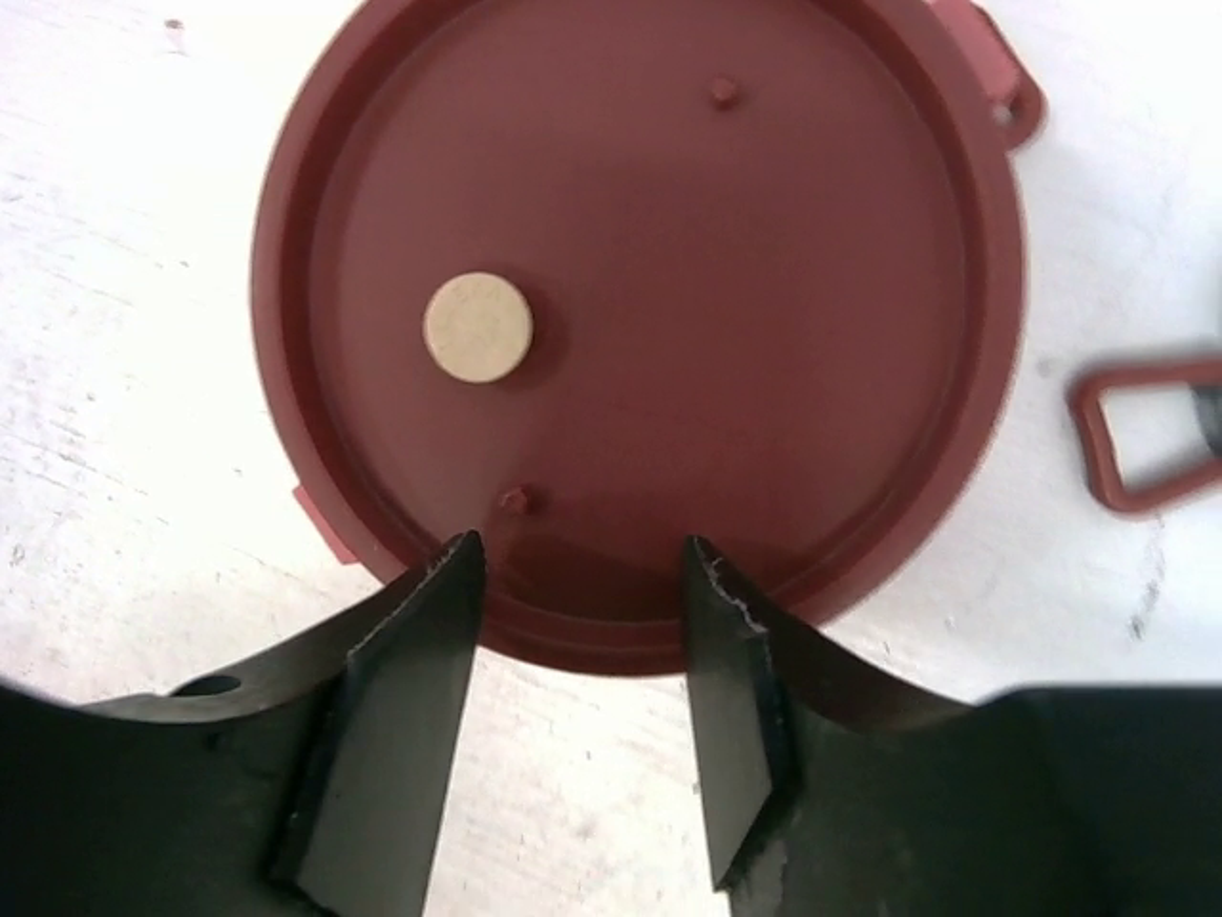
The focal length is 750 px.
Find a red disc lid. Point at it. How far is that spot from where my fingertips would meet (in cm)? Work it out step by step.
Where the fingertips would meet: at (579, 553), depth ≈ 14.9 cm
Red disc lid: at (736, 211), depth ≈ 14.0 cm
Ahead = object depth − fingertip depth = 14.0 − 14.9 = -0.9 cm
Right of the fingertips ≈ 3.0 cm
Down from the fingertips ≈ -6.5 cm
Total distance = √(ahead² + right² + down²) = √((-0.9)² + 3.0² + (-6.5)²) = 7.2 cm
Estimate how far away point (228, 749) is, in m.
0.05
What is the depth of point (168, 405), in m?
0.24
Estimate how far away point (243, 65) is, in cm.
21.6
